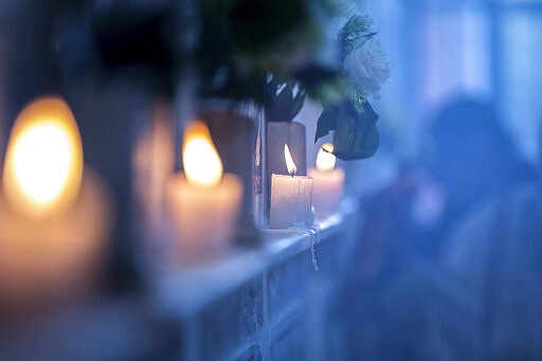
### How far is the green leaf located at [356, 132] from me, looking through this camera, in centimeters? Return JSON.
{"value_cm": 104.0}

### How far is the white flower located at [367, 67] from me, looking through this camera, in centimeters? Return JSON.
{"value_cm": 100.5}

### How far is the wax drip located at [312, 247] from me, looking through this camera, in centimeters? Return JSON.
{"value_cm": 100.9}

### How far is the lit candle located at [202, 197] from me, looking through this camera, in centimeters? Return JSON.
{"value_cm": 72.6}

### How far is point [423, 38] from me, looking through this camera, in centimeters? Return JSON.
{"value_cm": 121.7}

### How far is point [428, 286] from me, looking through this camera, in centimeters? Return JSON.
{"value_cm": 125.1}

